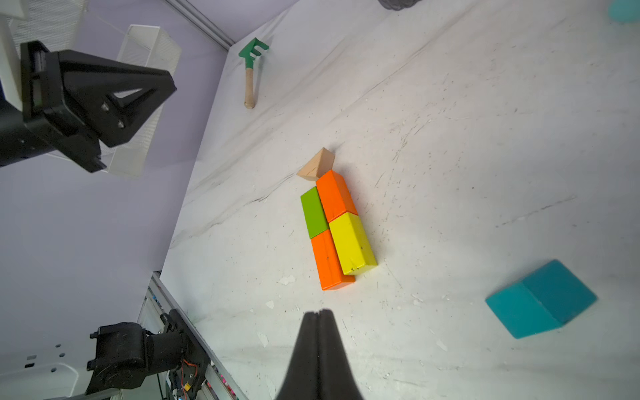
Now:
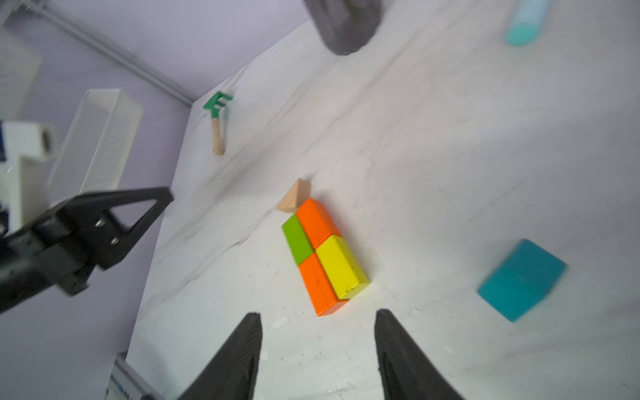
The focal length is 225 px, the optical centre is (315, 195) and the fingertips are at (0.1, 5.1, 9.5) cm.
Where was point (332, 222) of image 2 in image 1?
[350, 198]
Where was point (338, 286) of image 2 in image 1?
[345, 264]
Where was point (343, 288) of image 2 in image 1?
[349, 266]
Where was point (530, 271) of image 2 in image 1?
[549, 295]
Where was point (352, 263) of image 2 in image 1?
[362, 244]
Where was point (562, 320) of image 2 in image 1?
[572, 349]
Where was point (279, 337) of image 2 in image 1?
[285, 292]
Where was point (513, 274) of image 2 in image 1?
[529, 294]
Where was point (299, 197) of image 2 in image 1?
[321, 167]
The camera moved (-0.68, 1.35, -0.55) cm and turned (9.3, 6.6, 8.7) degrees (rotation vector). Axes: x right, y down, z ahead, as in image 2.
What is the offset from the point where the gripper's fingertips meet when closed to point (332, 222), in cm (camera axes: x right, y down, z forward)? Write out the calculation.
Same point in image 1: (350, 198)
Lens distortion: small
With the camera's turn undone = (350, 198) rotated by (-9.3, -6.6, -8.7) degrees = (327, 231)
Shift in y = 231 − 222 = 9 px, too small to triangulate
Depth by eye ≈ 29.5 cm
Right of the camera ≈ 2.2 cm
Down from the camera ≈ 3.3 cm
Offset = (right, down, depth) − fingertips = (2.2, 3.3, 29.5) − (0.1, 5.1, 9.5) = (2.1, -1.8, 20.0) cm
Between the fingers? no
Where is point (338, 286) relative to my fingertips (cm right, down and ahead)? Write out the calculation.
Same point in image 1: (345, 264)
Lens distortion: small
With the camera's turn undone = (345, 264) rotated by (-9.3, -6.6, -8.7) degrees = (333, 301)
Shift in y = 301 − 286 = 15 px
Pixels from centre = 301 − 195 = 106 px
Depth = (focal length × move down − pixels from centre × move ahead) / shift = (225 × 1.35 − 106 × (-0.55)) / 15 = (303.75 − (-58.3)) / 15 = 362.05 / 15 = 24.1 cm
Right of the camera ≈ 2.5 cm
Down from the camera ≈ 9.2 cm
Offset = (right, down, depth) − fingertips = (2.5, 9.2, 24.1) − (0.1, 5.1, 9.5) = (2.4, 4.1, 14.6) cm
Between the fingers? no
